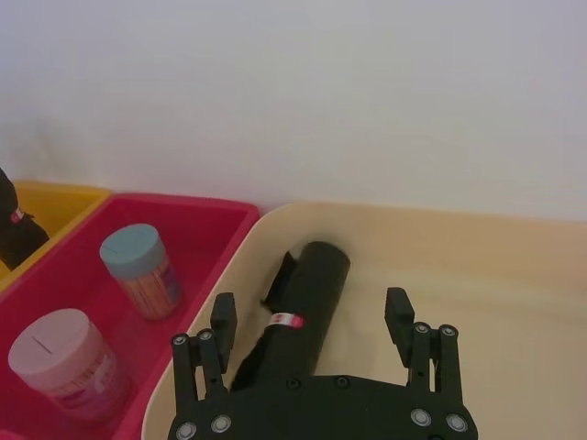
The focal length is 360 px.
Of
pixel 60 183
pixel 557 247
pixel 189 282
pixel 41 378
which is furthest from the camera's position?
pixel 60 183

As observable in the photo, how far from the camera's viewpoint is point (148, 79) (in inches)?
13.37

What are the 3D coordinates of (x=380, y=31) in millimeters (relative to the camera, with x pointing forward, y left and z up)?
(250, -59, 132)

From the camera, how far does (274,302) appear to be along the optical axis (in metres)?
0.34

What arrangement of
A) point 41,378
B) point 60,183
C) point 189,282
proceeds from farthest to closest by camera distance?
1. point 60,183
2. point 189,282
3. point 41,378

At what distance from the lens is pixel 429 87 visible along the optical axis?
261mm

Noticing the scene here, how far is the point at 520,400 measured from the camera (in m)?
0.27

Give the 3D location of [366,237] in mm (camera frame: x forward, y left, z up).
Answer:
(352, -69, -17)

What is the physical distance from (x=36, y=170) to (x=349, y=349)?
46.0 centimetres

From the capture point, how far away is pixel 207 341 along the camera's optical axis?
0.14 m

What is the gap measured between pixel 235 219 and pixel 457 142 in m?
0.22

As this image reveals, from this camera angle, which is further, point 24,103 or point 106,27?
point 24,103

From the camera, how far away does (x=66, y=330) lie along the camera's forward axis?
0.26m

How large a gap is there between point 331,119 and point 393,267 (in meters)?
0.15

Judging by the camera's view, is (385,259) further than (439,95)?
Yes

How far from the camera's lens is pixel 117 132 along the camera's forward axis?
39.2 centimetres

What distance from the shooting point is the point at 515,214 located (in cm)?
30.1

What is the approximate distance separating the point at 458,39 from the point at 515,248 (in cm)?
18.4

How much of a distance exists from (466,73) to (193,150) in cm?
26.2

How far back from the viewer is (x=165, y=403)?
220 mm

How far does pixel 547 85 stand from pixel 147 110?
1.122 feet

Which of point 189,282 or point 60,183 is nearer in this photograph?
point 189,282

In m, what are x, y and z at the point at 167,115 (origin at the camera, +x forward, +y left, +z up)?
(0.360, 0.128, 0.104)
